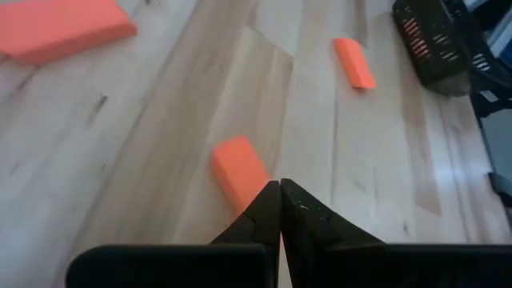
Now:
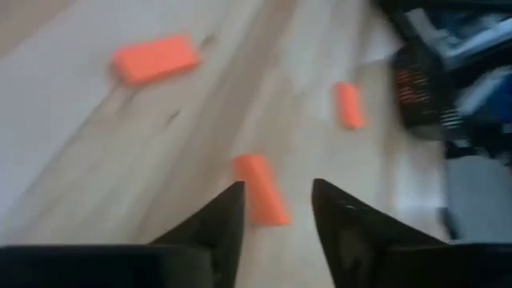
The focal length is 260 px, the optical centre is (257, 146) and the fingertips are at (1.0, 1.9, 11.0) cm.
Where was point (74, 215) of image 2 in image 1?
out of view
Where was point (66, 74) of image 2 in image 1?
out of view
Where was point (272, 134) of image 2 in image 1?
[258, 112]
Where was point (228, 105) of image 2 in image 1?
[188, 80]
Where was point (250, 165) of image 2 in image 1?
[227, 156]
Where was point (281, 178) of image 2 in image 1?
[278, 166]
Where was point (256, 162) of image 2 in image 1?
[237, 150]
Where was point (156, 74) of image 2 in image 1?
[53, 42]
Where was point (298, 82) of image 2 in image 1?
[283, 43]
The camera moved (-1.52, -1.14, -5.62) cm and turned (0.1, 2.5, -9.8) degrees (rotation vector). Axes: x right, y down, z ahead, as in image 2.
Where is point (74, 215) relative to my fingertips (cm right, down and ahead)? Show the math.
Match in image 1: out of view, so can't triangulate
Estimated depth ≈ 12.4 cm
Right of the camera = (x − centre x) × depth ÷ focal length = (74 − 257) × 12.4 ÷ 260 = -8.7 cm
Down from the camera = (y − centre y) × depth ÷ focal length = (215 − 146) × 12.4 ÷ 260 = 3.3 cm
From the fingertips = (right, down, depth) − fingertips = (-8.7, 3.3, 12.4) − (1.0, 1.9, 11.0) = (-9.7, 1.4, 1.4) cm
Would closing now pinch that exact spot? no
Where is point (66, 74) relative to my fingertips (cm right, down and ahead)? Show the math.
Match in image 1: out of view, so can't triangulate
Estimated depth ≈ 13.7 cm
Right of the camera ≈ -10.2 cm
Down from the camera ≈ -3.9 cm
From the fingertips = (right, down, depth) − fingertips = (-10.2, -3.9, 13.7) − (1.0, 1.9, 11.0) = (-11.2, -5.8, 2.7) cm
Would closing now pinch that exact spot? no
